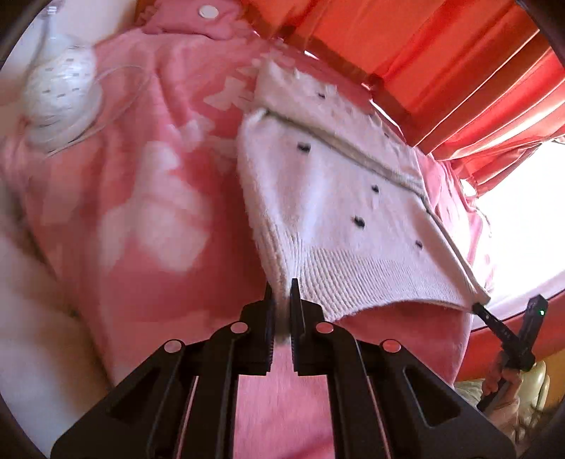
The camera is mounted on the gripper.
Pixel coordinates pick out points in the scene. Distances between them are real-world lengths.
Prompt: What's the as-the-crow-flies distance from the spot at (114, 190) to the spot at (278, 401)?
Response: 25.8 centimetres

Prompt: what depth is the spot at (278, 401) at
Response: 16.0 centimetres

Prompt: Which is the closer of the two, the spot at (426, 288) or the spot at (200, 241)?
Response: the spot at (200, 241)

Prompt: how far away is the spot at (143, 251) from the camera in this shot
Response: 15.8 centimetres

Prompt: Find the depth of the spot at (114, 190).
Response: 16.1 centimetres

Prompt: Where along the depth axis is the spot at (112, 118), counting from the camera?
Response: 18.0 centimetres

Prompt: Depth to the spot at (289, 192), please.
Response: 21.3 centimetres

